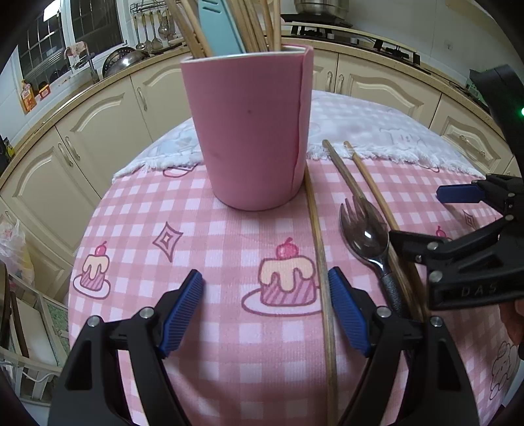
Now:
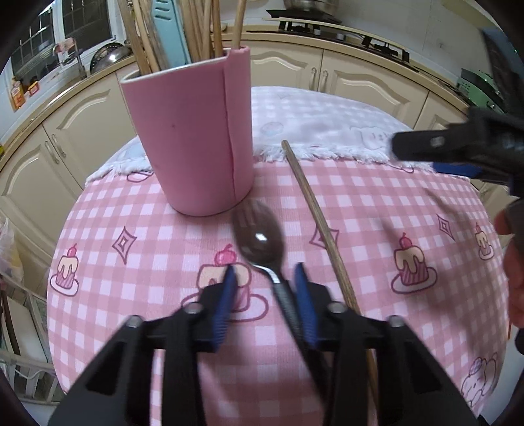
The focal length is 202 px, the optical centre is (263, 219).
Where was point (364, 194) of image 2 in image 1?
[402, 191]
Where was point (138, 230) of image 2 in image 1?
[184, 225]
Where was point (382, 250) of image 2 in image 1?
hidden
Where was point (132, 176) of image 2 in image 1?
[169, 172]
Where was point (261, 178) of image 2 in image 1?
[310, 175]
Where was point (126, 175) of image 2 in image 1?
[162, 171]
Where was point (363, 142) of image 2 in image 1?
[393, 143]
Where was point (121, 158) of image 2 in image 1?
[154, 153]
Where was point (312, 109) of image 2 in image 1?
[342, 112]
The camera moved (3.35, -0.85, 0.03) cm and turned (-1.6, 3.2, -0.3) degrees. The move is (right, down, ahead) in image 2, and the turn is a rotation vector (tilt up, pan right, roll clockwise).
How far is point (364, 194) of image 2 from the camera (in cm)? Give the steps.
Match in image 1: (402, 191)
Lens distortion: too large to triangulate
Depth by eye: about 16.8 cm
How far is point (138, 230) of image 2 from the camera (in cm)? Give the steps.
Match in image 1: (184, 225)
Lens distortion: too large to triangulate
Depth by eye: about 14.3 cm
